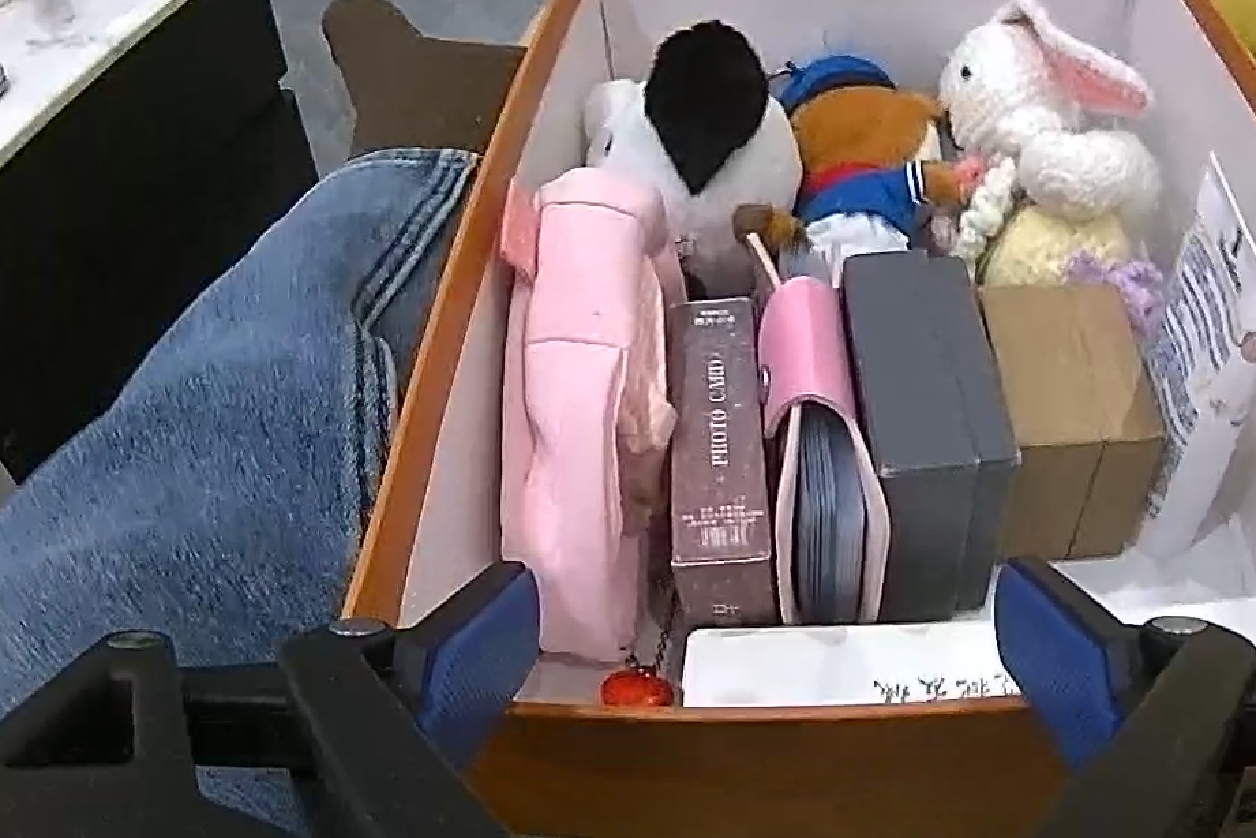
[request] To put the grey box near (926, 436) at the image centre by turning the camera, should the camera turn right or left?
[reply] right
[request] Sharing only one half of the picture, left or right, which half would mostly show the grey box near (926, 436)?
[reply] right
